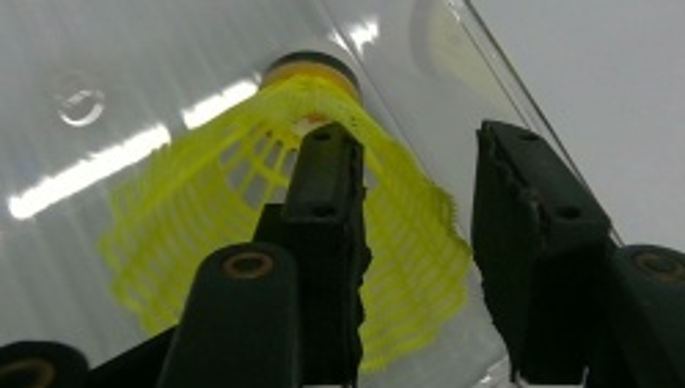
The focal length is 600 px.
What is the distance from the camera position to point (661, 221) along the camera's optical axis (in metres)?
0.172

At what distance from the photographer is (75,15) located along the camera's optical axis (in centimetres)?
17.9

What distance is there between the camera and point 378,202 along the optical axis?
0.158m

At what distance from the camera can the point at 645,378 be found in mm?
61

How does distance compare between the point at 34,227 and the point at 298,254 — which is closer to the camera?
the point at 298,254

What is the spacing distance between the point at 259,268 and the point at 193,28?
0.411 ft

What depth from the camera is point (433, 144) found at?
6.86 inches

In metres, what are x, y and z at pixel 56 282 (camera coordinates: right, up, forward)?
(-0.078, -0.024, 0.168)

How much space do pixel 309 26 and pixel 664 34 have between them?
4.39 inches

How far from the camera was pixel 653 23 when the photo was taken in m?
0.181

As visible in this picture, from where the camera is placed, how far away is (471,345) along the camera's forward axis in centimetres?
16.6

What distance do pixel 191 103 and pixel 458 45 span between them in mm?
82

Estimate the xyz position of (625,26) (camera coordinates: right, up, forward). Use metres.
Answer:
(0.089, 0.053, 0.181)

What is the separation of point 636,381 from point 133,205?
5.55 inches

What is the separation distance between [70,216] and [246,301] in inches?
4.81

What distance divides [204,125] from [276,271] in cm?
10.9

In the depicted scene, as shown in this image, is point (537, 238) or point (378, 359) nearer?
point (537, 238)

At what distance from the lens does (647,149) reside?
17.5 centimetres

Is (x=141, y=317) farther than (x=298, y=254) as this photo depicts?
Yes

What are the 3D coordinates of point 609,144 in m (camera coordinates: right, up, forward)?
(0.080, 0.015, 0.175)

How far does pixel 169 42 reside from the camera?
0.178 meters
